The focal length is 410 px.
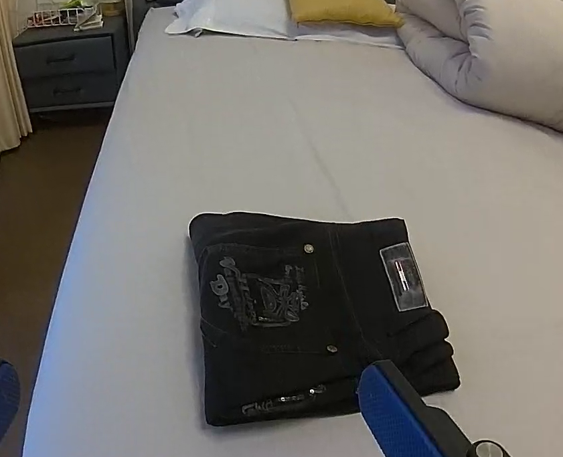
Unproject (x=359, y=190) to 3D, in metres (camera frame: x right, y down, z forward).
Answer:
(0.131, -0.064, 0.686)

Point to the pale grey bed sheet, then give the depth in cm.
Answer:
(335, 148), 78.4 cm

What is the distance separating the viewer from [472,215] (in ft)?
2.23

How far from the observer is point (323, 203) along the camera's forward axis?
643 millimetres

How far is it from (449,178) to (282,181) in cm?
34.3

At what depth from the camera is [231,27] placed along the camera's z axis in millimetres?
1278

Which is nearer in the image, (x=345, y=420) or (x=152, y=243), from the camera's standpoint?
(x=345, y=420)

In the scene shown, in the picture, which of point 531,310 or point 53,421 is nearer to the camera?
point 53,421

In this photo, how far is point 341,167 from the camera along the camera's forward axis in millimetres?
732

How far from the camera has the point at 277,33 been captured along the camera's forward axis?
1318 mm

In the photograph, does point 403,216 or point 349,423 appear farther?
point 403,216

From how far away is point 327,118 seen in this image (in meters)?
0.88

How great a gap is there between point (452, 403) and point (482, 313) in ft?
0.51

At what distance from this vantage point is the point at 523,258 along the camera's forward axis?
2.015 feet

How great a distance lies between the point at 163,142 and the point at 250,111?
0.738 ft

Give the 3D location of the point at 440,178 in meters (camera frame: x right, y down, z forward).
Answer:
(0.310, -0.096, 0.756)

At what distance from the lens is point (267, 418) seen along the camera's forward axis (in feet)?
1.12

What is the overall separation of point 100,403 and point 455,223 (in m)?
0.58
